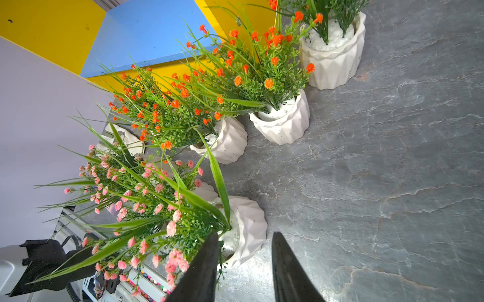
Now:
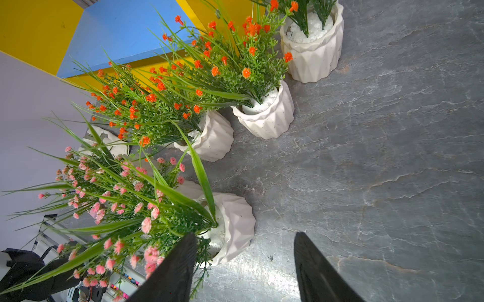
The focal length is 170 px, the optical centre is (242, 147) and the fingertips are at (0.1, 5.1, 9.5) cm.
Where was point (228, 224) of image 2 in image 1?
[243, 229]
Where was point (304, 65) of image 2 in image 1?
[323, 72]
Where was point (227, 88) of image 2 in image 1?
[246, 95]
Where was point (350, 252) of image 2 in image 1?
[364, 264]
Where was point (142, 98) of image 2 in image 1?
[164, 102]
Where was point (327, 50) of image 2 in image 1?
[347, 58]
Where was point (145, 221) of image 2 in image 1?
[170, 225]
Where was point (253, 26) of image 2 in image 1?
[277, 37]
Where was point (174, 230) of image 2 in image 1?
[195, 233]
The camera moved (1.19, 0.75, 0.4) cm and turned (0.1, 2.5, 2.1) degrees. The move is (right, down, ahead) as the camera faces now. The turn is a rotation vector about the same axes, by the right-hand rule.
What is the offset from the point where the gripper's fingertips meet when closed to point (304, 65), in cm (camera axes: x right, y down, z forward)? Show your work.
Same point in image 1: (323, 72)
Lens distortion: small
Without the rotation = (323, 72) rotated by (-0.1, -2.5, -2.1) degrees = (311, 71)
Disparity in x = 311 - 304 = 7 px, too small to triangulate
Depth by eye ≈ 26.1 cm
Right of the camera ≈ 9.5 cm
Down from the camera ≈ -11.7 cm
From the fingertips = (right, down, depth) - fingertips = (9.5, -11.7, 26.1) - (0.1, 5.1, 9.5) = (9.4, -16.8, 16.6) cm
Would the fingertips close on that exact spot? no
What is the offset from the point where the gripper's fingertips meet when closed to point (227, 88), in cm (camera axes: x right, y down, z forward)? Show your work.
Same point in image 1: (246, 95)
Lens distortion: small
Without the rotation = (246, 95) rotated by (-0.1, -2.5, -2.1) degrees = (237, 95)
Disparity in x = 237 - 227 = 10 px
Pixels from centre = 237 - 242 = -5 px
Depth = (focal length * move right - pixels from centre * move ahead) / disparity = (170 * 1.19 - (-5) * 0.4) / 10 = (202.3 - (-2)) / 10 = 204.3 / 10 = 20.4 cm
Right of the camera ≈ -1.9 cm
Down from the camera ≈ -6.6 cm
From the fingertips = (right, down, depth) - fingertips = (-1.9, -6.6, 20.4) - (0.1, 5.1, 9.5) = (-2.0, -11.7, 10.9) cm
Would the fingertips close on that exact spot? no
